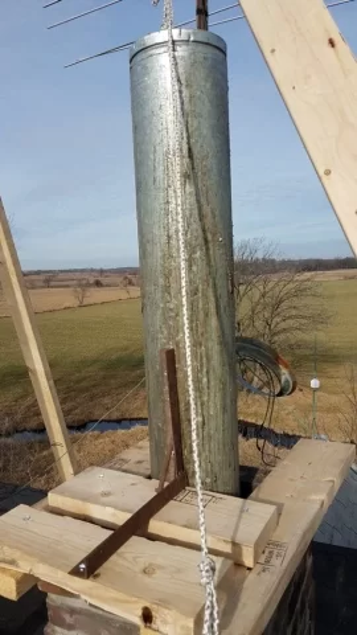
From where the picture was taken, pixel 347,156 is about 1.0 m away.
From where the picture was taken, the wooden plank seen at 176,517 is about 1.2 m away.
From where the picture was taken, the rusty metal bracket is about 1.2 m away.
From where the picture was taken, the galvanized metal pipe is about 1.3 m away.
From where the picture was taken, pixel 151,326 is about 1.3 m away.
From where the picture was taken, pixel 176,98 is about 1.2 m away.
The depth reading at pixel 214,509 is 1.2 m.
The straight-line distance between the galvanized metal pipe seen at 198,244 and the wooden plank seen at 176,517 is 0.5 m.
